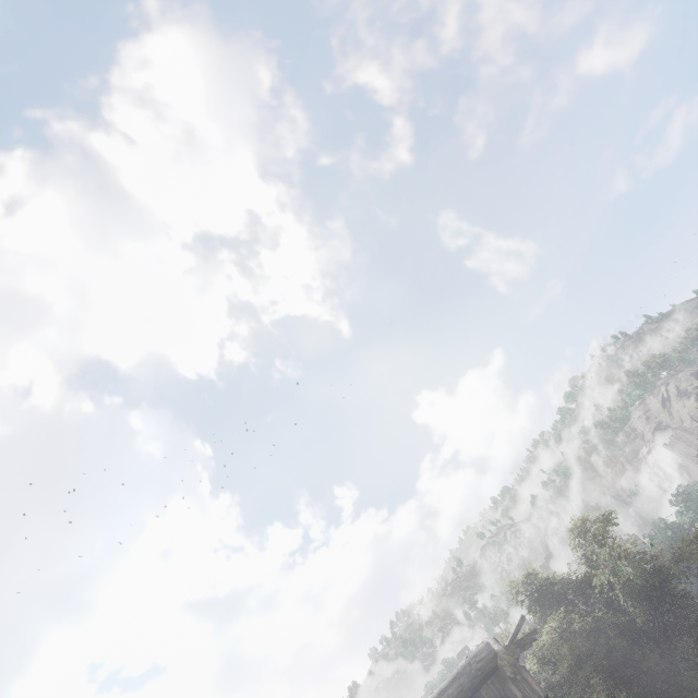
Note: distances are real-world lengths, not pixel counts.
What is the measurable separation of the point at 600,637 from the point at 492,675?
40.4 ft

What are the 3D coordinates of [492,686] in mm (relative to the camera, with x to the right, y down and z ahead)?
(3169, 7458, 7711)

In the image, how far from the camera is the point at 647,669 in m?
14.7

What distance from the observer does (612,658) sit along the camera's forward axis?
48.4 ft

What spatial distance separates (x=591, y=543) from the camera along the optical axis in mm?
18844

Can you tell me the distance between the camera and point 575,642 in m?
16.2

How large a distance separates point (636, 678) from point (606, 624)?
1.87m

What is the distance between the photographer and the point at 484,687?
7.74m

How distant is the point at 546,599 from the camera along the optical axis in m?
19.5

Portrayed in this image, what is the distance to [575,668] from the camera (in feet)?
50.1

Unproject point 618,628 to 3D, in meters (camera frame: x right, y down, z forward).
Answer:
(13.09, 13.56, 16.92)

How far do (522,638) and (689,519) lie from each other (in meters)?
67.3

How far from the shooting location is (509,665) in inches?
306

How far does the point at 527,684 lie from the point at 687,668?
13.5m

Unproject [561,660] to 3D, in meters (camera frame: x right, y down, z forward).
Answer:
(9.25, 13.58, 15.22)

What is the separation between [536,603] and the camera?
1973cm
